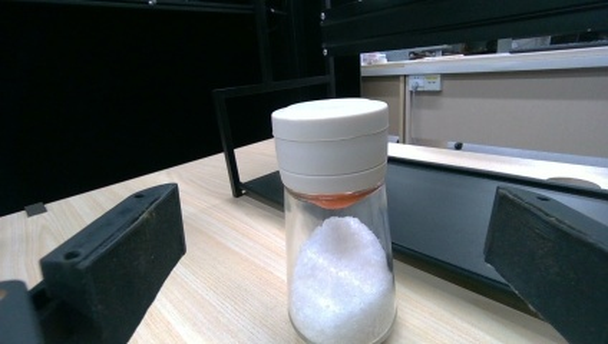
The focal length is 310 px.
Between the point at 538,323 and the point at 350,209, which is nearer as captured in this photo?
the point at 350,209

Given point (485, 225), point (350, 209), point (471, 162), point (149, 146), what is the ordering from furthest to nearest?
point (149, 146), point (471, 162), point (485, 225), point (350, 209)

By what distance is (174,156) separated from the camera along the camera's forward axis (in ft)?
4.613

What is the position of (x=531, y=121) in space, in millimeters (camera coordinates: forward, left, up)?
(1374, -1010, 227)

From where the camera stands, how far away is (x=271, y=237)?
0.314 metres

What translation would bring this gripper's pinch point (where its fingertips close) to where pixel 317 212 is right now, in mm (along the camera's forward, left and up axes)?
(39, 2, -13)

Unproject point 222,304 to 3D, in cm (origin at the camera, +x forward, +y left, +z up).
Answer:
(22.8, 5.9, -9.7)

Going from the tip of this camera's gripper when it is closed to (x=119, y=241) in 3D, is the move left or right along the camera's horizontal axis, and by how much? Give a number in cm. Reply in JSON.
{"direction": "left", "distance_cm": 4.7}

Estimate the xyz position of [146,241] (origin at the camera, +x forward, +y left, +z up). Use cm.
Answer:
(7.3, 3.7, -1.6)

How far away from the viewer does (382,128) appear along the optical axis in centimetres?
14.1

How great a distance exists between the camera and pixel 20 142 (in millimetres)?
1027

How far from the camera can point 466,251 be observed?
24.6 cm

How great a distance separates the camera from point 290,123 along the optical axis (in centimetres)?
13.8

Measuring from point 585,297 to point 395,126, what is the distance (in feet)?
6.018

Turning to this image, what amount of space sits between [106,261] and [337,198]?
101 mm

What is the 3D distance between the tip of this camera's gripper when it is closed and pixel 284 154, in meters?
0.042

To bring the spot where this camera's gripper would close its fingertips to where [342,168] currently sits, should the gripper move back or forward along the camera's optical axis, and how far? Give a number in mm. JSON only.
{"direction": "forward", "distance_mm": 25}

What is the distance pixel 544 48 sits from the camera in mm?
1494

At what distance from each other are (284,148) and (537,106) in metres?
1.603

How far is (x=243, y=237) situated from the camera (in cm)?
31.8

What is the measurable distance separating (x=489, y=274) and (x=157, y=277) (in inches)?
8.49

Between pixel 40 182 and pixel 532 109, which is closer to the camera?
pixel 40 182

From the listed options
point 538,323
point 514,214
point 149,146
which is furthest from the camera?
point 149,146

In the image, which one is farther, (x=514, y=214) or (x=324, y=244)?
(x=324, y=244)

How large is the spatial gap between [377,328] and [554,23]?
30.1cm

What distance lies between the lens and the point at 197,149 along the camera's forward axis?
147.9 centimetres

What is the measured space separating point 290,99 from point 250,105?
0.214 m
